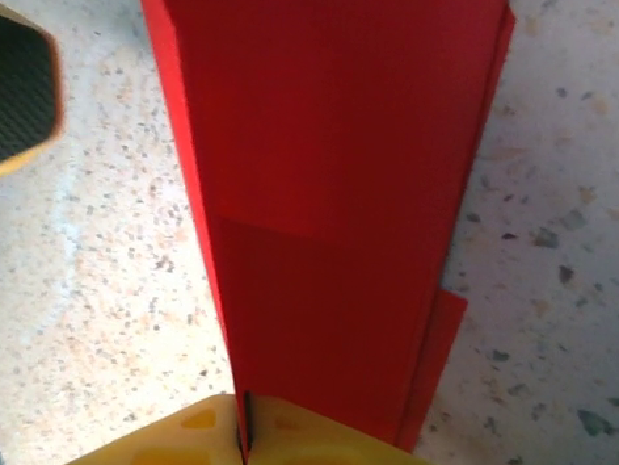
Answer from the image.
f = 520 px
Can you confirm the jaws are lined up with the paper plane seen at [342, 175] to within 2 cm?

no

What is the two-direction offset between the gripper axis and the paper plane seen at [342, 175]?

right by 2 cm, up by 4 cm

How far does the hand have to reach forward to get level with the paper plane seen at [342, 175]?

2 cm

